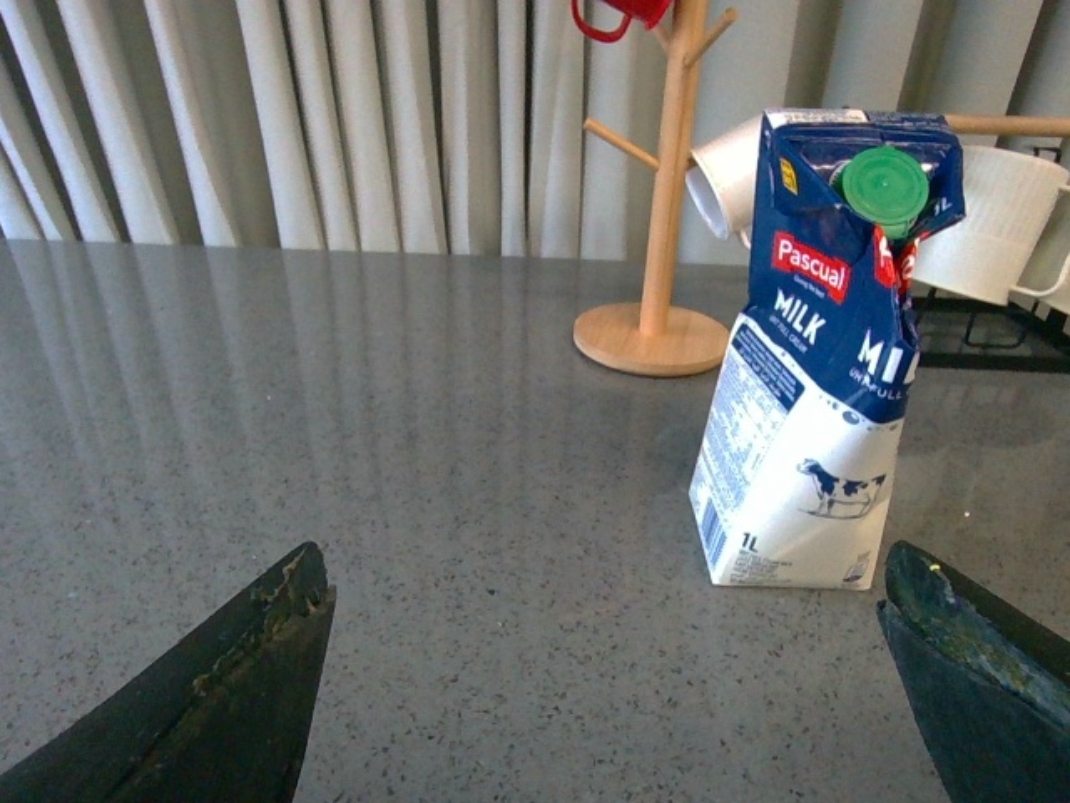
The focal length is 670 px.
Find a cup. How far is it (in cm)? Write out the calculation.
Pixel: (975, 260)
Endpoints: (971, 296), (1011, 151)
Span in pixels = √((1011 - 971)² + (296 - 151)²) = 150 px
True span ≈ 9.7 cm
Depth = focal length × true span / span in pixels = 670 × 9.7 / 150 = 43.3 cm
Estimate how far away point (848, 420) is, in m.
0.238
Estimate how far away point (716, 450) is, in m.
0.327
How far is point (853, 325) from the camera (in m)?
0.233
